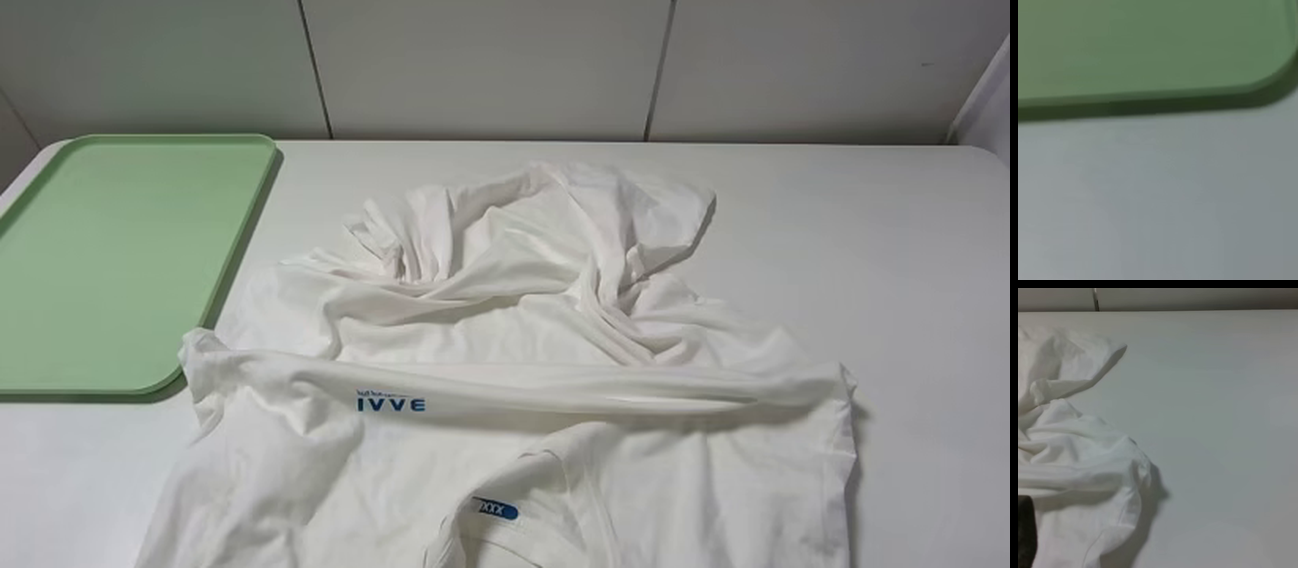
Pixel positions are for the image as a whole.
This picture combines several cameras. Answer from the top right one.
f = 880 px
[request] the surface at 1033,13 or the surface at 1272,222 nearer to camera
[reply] surface at 1272,222
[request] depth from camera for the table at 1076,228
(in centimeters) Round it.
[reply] 40
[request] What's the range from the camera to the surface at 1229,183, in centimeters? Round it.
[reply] 41
